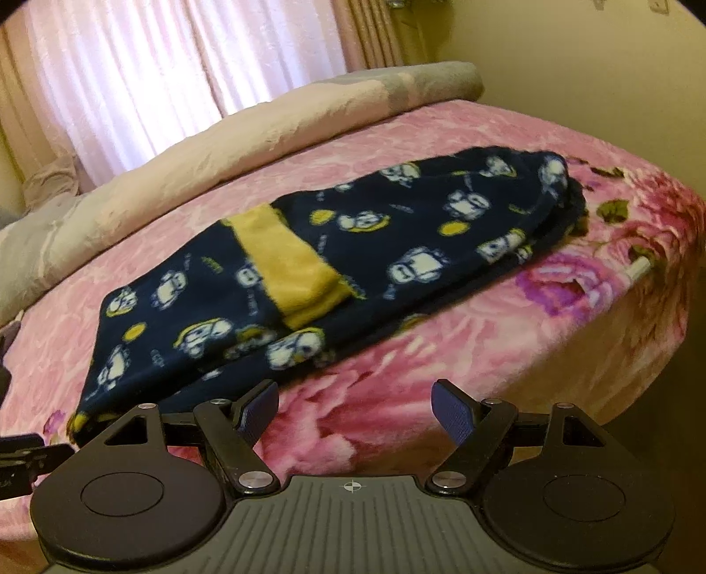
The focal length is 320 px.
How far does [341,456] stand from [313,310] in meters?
0.112

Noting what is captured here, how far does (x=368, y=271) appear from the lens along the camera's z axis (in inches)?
11.00

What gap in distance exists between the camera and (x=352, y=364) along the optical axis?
0.237m

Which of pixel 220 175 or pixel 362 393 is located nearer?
pixel 362 393

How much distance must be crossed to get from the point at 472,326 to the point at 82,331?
22.71 inches

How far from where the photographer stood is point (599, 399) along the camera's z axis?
272 millimetres

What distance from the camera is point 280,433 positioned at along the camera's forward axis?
0.692 ft

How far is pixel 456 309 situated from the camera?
252 millimetres

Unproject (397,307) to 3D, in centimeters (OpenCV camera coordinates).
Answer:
(3.9, 0.1, 24.8)

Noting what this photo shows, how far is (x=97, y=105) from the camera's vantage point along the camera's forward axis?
117.4cm

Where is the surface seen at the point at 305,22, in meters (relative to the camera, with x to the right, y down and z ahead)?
(-0.211, -1.502, 1.270)

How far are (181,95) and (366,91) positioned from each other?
1.289 metres

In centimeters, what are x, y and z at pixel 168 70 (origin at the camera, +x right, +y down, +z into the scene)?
(-92.3, -123.3, 122.2)

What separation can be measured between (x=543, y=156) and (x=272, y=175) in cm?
50.6

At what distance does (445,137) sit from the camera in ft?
1.776

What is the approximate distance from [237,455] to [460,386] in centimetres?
17.2

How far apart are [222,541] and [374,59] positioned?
6.678 feet

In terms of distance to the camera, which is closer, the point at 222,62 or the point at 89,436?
the point at 89,436

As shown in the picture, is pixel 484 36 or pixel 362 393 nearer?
pixel 362 393

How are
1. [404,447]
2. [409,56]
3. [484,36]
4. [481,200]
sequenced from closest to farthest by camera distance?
1. [404,447]
2. [481,200]
3. [484,36]
4. [409,56]

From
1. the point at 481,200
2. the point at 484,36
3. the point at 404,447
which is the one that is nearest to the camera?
the point at 404,447

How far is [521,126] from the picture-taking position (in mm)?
516

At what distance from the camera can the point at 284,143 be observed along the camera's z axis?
66.4 centimetres
